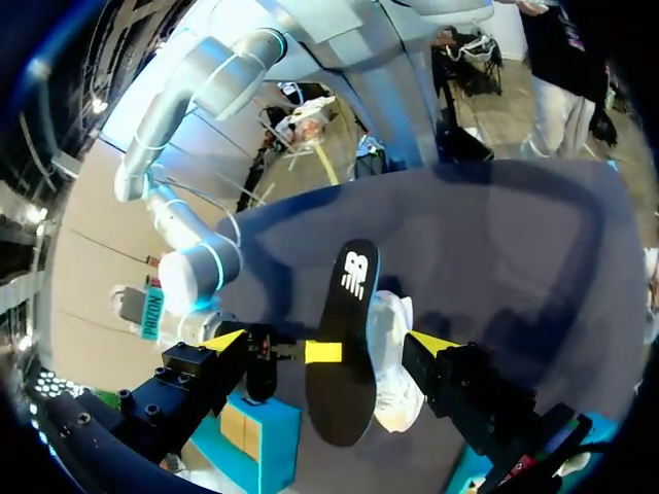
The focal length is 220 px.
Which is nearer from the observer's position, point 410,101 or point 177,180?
point 410,101

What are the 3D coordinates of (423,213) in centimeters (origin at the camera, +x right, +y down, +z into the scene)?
(22.3, -9.0, 46.7)

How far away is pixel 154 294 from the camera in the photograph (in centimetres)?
121.7

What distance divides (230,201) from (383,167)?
5.842 ft

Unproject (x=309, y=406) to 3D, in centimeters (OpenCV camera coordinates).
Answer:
(-2.2, 18.8, 21.8)

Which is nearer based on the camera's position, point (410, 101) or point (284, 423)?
point (284, 423)

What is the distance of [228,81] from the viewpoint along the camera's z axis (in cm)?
25.3

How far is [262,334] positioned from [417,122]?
0.814 meters

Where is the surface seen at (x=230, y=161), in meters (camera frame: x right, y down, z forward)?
(-1.128, -1.055, 2.182)

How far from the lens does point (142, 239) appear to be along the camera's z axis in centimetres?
139.8

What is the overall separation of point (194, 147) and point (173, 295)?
84.74 inches

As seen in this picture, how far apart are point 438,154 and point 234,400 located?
3.843 feet

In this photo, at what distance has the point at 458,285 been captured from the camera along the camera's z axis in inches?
14.84

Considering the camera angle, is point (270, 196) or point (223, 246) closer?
point (223, 246)

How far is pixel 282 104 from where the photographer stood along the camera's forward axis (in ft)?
7.520

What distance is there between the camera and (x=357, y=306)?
0.241m

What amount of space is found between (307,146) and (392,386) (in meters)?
2.292

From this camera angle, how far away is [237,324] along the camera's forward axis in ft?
0.917

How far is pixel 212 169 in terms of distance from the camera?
6.556 ft

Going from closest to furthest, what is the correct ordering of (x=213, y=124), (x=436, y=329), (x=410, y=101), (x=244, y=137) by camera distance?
1. (x=436, y=329)
2. (x=410, y=101)
3. (x=213, y=124)
4. (x=244, y=137)

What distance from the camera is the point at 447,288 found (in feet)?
1.274

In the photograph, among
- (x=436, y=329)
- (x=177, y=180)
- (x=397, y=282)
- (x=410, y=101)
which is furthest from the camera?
(x=177, y=180)

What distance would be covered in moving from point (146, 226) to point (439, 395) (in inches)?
84.71
